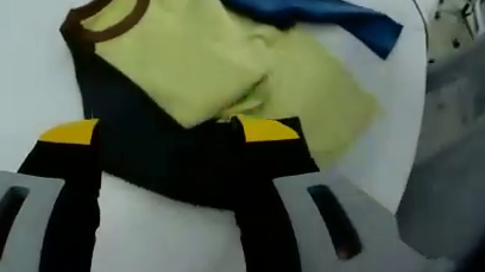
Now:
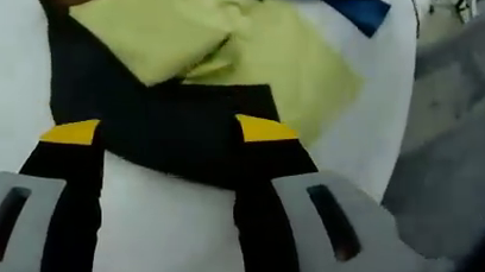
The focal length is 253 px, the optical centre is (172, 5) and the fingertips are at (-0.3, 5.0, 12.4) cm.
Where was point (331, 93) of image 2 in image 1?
[351, 119]
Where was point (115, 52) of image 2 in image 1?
[151, 95]
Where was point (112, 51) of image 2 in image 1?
[147, 93]
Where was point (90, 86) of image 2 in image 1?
[122, 125]
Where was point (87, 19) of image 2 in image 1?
[116, 58]
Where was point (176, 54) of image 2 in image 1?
[212, 95]
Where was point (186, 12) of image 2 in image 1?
[218, 51]
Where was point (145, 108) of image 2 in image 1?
[174, 142]
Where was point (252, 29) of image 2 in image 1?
[278, 61]
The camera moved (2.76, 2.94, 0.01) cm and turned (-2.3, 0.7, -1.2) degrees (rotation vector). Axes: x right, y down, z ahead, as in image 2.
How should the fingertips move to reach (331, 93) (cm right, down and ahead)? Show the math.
Same point in image 1: (351, 119)
Lens distortion: too large to triangulate
Depth ≈ 20.8 cm
Right of the camera ≈ 16.1 cm
Down from the camera ≈ 8.9 cm
Offset = (right, down, depth) − fingertips = (16.1, 8.9, 20.8) − (-0.3, 5.0, 12.4) = (16.4, 3.9, 8.4) cm
Would the fingertips close on that exact spot? no
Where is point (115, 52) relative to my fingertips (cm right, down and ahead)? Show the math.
Same point in image 1: (151, 95)
Lens distortion: small
With the camera's turn undone = (151, 95) rotated by (2.3, -0.7, 1.2) degrees = (146, 83)
Disparity in x = 146 − 115 = 31 px
Pixels from centre = 146 − 172 = -26 px
Depth = (focal length × move right − pixels from centre × move ahead) / disparity = (253 × 2.76 − (-26) × 0.01) / 31 = (698.28 − (-0.26)) / 31 = 698.54 / 31 = 22.5 cm
Right of the camera ≈ -5.2 cm
Down from the camera ≈ 4.3 cm
Offset = (right, down, depth) − fingertips = (-5.2, 4.3, 22.5) − (-0.3, 5.0, 12.4) = (-4.9, -0.7, 10.1) cm
Would the fingertips close on that exact spot? no
